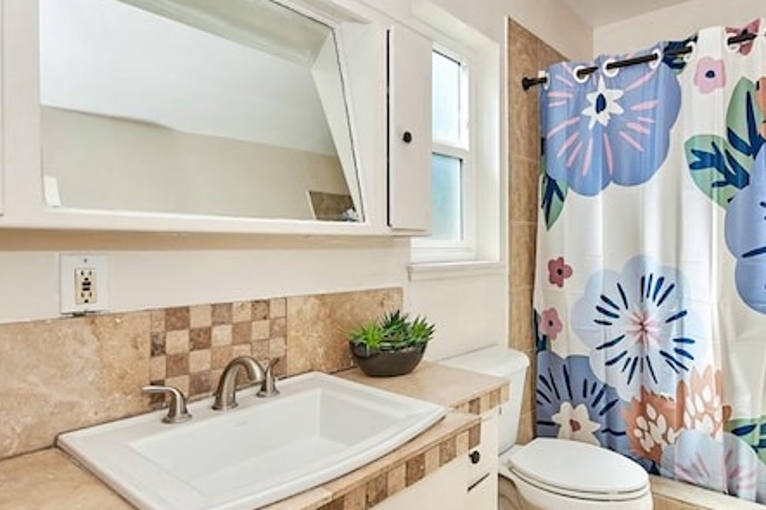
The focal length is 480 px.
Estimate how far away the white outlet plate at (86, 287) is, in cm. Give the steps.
Endpoints: (81, 253), (81, 314)
Physical size ≈ 11.3 cm
Size in the image = 314 - 253 = 61 px
Depth = focal length * physical size / size in the image = 480 * 11.3 / 61 = 88.9 cm
